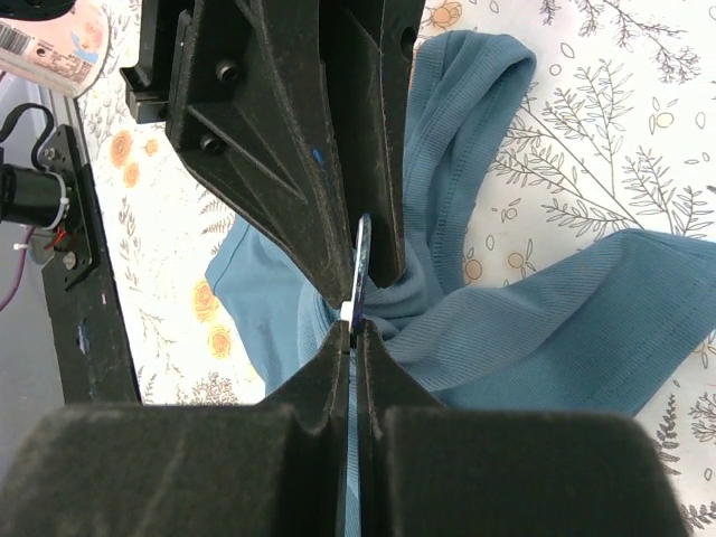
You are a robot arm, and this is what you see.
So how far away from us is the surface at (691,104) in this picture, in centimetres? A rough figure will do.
21

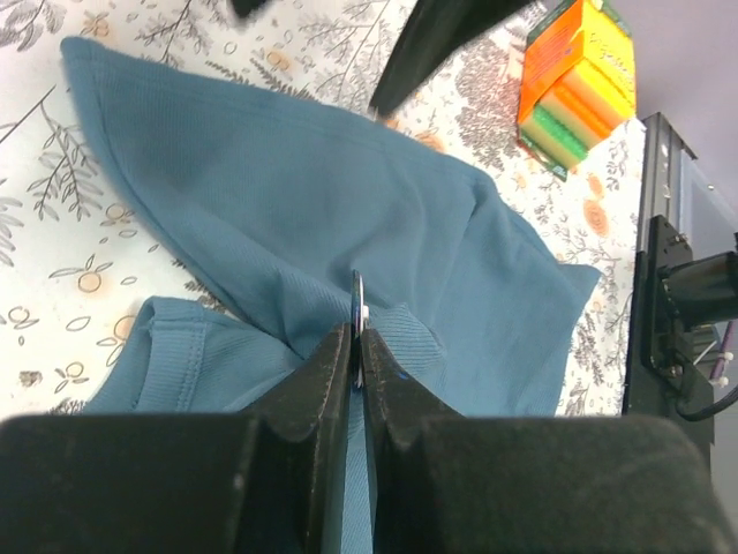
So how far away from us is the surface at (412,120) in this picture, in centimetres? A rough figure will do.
32

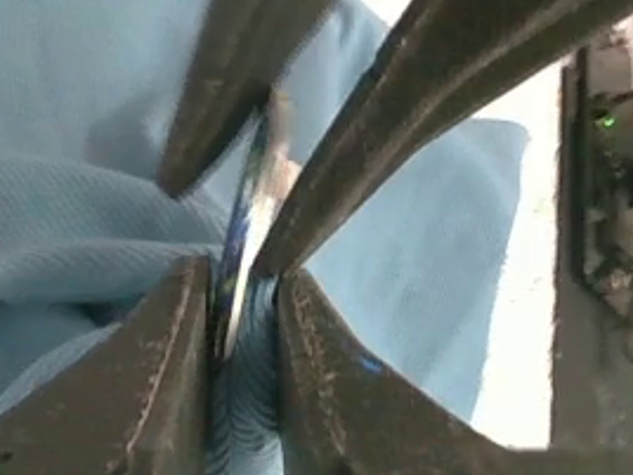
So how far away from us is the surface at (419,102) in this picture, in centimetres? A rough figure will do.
11

